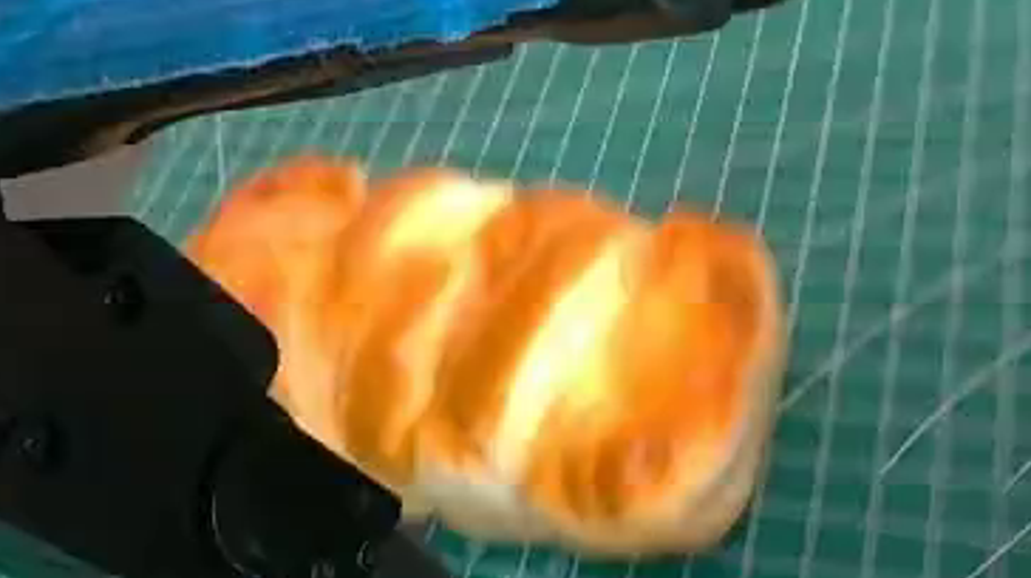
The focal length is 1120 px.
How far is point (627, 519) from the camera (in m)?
0.16
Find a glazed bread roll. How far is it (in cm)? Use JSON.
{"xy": [550, 366], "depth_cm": 16.8}
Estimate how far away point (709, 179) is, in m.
0.23
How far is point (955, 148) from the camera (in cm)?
22.0
